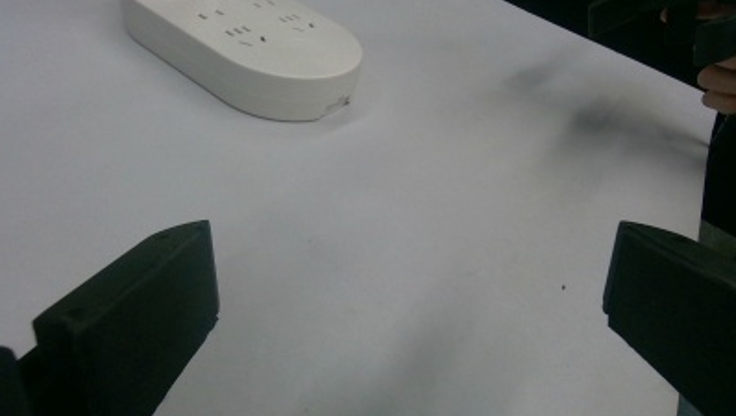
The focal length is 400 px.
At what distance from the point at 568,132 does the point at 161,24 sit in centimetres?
29.9

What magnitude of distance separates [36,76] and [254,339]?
0.196 metres

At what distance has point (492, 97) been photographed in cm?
32.9

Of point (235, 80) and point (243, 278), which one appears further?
point (235, 80)

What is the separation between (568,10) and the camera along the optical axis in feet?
1.943

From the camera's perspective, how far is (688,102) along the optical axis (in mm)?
436

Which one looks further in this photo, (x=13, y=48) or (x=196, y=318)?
(x=13, y=48)

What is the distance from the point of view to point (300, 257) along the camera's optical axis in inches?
6.94

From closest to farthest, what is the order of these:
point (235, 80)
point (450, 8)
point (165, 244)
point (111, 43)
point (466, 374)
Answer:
point (165, 244)
point (466, 374)
point (235, 80)
point (111, 43)
point (450, 8)

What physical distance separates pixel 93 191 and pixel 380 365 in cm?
14.3

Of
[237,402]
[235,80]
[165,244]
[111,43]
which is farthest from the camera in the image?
[111,43]

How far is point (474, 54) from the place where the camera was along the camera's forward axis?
382 millimetres

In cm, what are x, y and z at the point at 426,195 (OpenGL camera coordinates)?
(3.3, 0.7, -22.4)

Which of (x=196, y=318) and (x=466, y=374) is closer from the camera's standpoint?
(x=196, y=318)

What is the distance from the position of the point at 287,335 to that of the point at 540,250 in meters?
0.142

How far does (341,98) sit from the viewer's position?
249 millimetres

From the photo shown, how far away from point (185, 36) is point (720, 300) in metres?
0.258

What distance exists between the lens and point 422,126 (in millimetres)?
273

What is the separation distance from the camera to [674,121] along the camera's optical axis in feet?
1.270

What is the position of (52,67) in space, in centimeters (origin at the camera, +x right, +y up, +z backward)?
(-17.8, 8.0, -22.6)

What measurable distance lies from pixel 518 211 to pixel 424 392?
128 mm

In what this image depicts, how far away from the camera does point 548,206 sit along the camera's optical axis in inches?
9.65

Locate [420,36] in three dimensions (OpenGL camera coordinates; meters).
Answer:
(0.051, 0.165, -0.382)
